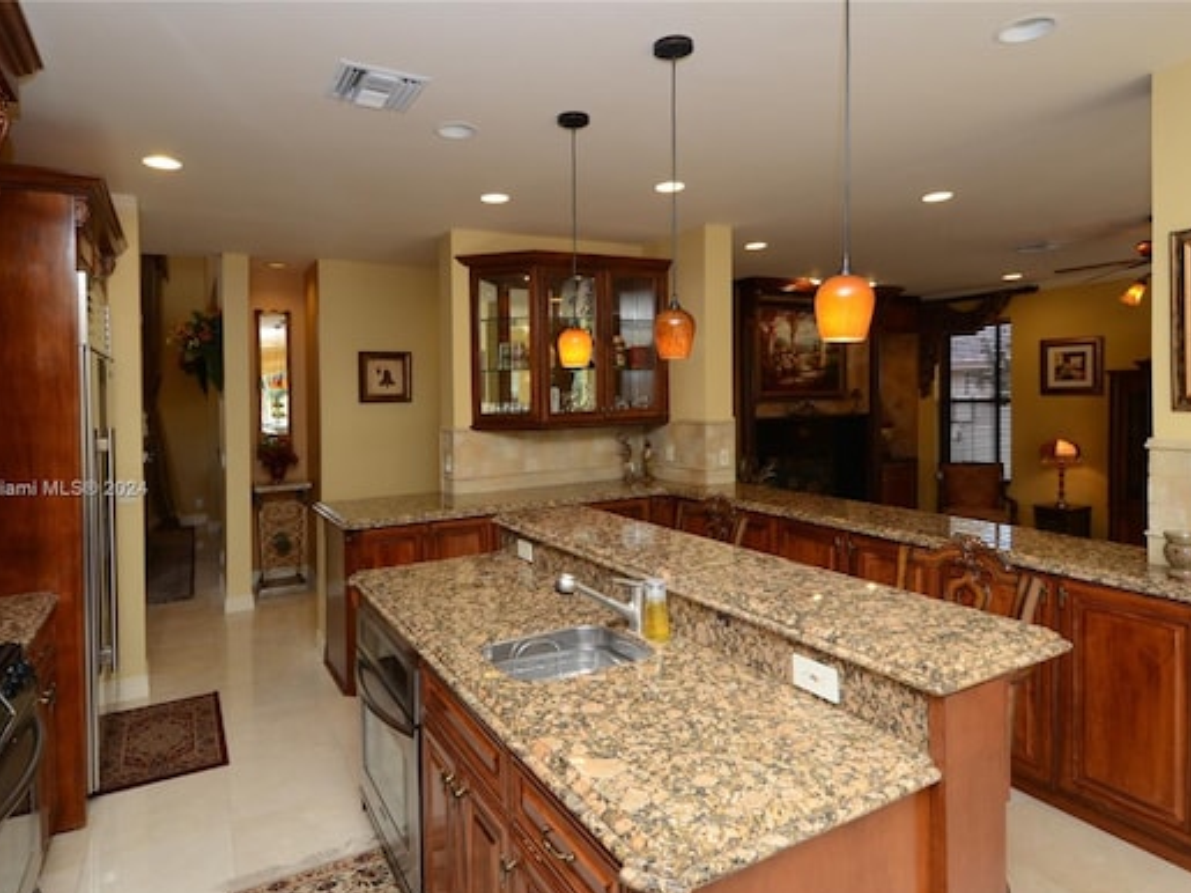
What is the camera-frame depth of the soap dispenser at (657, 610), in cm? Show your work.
Edges: (654, 577), (656, 643)
True size parallel to the image plane ≈ 16.9 cm
Apparent size = √((656 − 654)² + (643 − 577)²) = 66 px
Focal length ≈ 810 px
Depth = focal length × true size ÷ apparent size = 810 × 16.9 ÷ 66 = 207.4 cm
